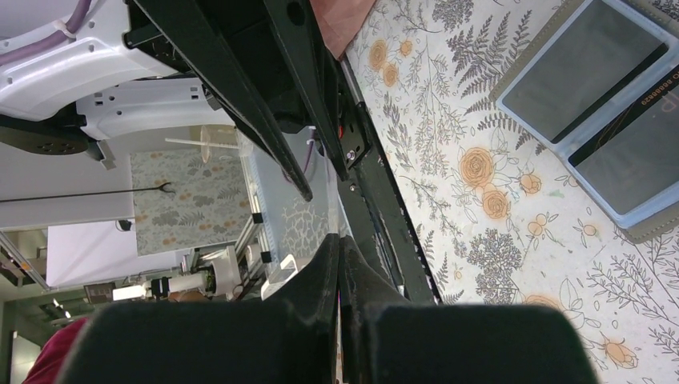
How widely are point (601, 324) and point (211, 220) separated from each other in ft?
7.157

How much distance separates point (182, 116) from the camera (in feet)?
1.395

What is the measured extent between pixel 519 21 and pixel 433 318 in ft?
1.113

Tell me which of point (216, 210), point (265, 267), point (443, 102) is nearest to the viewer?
point (443, 102)

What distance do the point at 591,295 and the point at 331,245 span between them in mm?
246

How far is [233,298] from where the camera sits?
1.083 m

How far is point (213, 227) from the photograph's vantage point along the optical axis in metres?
2.169

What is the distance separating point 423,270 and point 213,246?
195.7 cm

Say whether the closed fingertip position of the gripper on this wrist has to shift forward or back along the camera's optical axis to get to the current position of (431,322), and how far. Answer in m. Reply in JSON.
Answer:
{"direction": "back", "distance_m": 0.117}

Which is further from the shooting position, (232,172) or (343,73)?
(232,172)

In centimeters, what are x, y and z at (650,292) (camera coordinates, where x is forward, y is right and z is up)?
(23.2, 20.9, -6.5)

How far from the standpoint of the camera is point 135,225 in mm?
2006

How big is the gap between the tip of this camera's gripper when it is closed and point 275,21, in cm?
9.9

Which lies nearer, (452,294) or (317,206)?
(452,294)

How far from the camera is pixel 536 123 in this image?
0.875ft

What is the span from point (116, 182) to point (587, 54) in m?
2.369

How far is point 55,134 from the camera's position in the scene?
1.211 ft

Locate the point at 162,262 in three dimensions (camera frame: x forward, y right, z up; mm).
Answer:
(2723, -1424, -523)

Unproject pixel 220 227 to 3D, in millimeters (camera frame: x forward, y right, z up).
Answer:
(2186, -773, -200)

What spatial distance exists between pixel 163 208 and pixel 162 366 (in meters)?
2.334

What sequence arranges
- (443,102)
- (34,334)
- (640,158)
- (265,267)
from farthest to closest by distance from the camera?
1. (34,334)
2. (265,267)
3. (443,102)
4. (640,158)

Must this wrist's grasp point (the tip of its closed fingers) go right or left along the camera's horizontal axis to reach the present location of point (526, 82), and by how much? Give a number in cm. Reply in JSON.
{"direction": "right", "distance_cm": 13.9}

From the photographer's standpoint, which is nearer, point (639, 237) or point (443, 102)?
point (639, 237)

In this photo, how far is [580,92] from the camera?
242 millimetres

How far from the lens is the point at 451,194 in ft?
1.220

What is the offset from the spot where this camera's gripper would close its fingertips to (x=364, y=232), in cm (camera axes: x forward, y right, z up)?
(35.7, 3.3, -3.5)

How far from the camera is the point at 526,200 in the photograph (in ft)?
0.988
